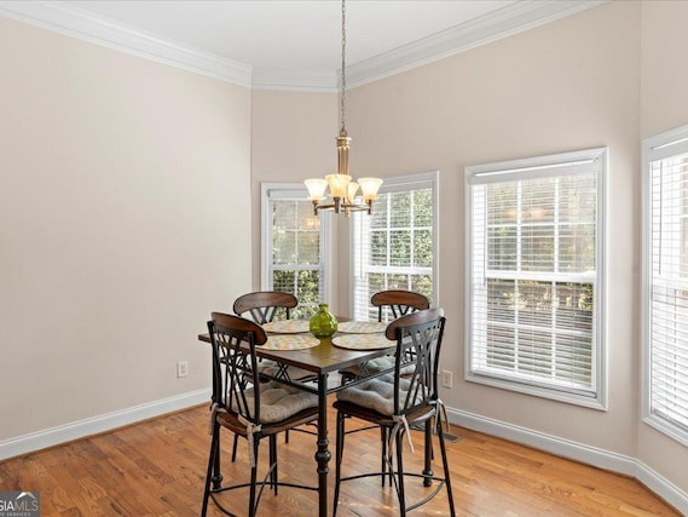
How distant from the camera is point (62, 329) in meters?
3.30

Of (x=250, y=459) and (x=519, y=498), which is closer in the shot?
(x=250, y=459)

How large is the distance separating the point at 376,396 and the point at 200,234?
7.91 ft

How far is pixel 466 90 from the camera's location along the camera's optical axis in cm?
350

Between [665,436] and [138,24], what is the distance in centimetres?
448

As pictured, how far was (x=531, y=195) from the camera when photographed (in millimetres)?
3160

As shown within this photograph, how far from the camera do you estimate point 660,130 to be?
99.0 inches

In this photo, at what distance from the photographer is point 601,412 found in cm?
287

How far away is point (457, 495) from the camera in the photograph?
2.59 m

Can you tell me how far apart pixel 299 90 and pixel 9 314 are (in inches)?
119

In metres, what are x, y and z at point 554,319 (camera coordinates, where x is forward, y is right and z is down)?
(3.09, 1.44, 0.41)

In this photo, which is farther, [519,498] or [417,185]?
[417,185]

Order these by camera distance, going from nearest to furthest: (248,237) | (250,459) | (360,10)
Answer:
(250,459) < (360,10) < (248,237)

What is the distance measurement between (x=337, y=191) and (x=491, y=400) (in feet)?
6.68

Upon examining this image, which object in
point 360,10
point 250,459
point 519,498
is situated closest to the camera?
point 250,459

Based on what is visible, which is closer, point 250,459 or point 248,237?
point 250,459

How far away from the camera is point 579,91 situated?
2.92 meters

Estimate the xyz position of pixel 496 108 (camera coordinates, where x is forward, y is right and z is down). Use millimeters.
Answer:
(3328, 1122, -1104)

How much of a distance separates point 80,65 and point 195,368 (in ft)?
8.47

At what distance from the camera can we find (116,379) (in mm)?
3598

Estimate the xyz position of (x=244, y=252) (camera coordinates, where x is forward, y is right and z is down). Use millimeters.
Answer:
(4391, -956, -59)

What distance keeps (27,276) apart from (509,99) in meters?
3.59

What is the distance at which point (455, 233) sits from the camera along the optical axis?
3.58 meters
